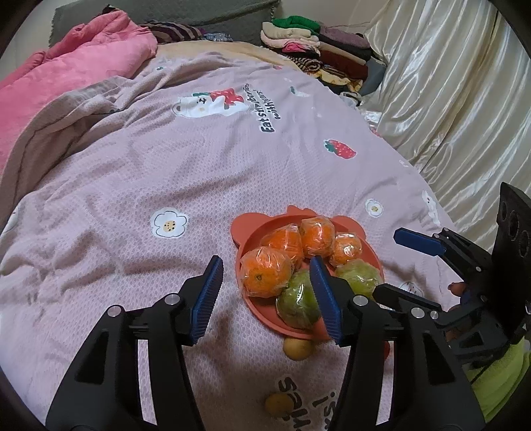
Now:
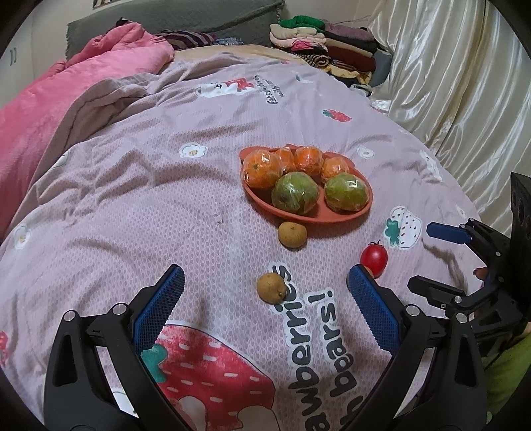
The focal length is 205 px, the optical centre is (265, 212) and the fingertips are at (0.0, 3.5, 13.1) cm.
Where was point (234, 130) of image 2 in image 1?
[222, 184]
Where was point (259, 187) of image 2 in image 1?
[261, 297]
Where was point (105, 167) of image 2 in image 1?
[60, 247]
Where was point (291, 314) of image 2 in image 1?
[297, 420]
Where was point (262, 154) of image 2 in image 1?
[267, 257]
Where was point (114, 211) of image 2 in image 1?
[84, 308]
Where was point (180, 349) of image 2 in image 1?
out of view
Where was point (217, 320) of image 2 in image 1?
out of view
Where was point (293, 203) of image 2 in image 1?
[304, 320]
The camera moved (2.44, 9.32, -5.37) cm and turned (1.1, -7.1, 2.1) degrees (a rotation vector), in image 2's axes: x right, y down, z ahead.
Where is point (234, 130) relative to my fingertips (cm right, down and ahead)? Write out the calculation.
Same point in image 1: (222, 184)
Lens distortion: too large to triangulate
Estimated depth ≈ 27.5 cm
Right of the camera ≈ -4.4 cm
Down from the camera ≈ -11.8 cm
From the fingertips = (right, down, depth) - fingertips = (-4.4, -11.8, 27.5) - (0.0, 3.5, 13.1) = (-4.4, -15.3, 14.4) cm
Between the fingers? no
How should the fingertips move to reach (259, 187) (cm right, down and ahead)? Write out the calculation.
Same point in image 1: (261, 297)
Lens distortion: small
Corrected for the turn = (261, 297) rotated by (-1.1, 7.1, -2.1) degrees = (290, 302)
Parallax in y = 302 - 187 = 115 px
Pixels from centre = 302 - 212 = 90 px
Depth = (focal length * move down - pixels from centre * move ahead) / parallax = (205 * 9.32 - 90 * (-5.37)) / 115 = (1910.6 - (-483.3)) / 115 = 2393.9 / 115 = 20.8 cm
Right of the camera = (x - centre x) * depth / focal length = (259 - 265) * 20.8 / 205 = -0.6 cm
Down from the camera = (y - centre y) * depth / focal length = (187 - 212) * 20.8 / 205 = -2.5 cm
From the fingertips = (right, down, depth) - fingertips = (-0.6, -2.5, 20.8) - (0.0, 3.5, 13.1) = (-0.6, -6.0, 7.7) cm
Between the fingers? no
